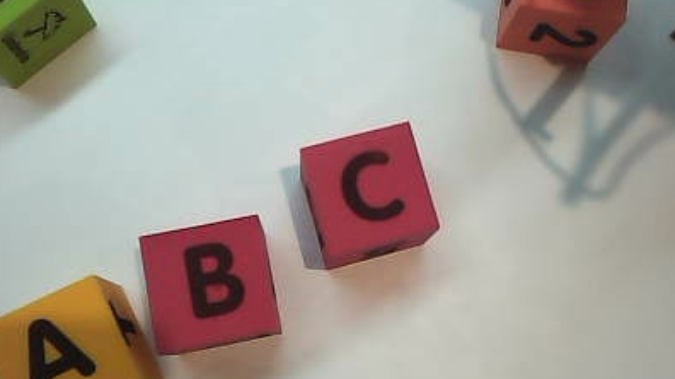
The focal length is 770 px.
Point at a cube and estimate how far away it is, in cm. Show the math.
Position in the image: (369, 198)
Endpoints: (352, 136), (384, 253)
Size in the image = sqrt((384 - 352)**2 + (253 - 136)**2) = 121 px
True size ~ 5.4 cm
Distance = focal length * true size / size in the image = 770 * 5.4 / 121 = 34.4 cm
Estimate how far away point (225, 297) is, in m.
0.33
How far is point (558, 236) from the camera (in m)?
0.39
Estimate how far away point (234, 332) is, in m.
0.32
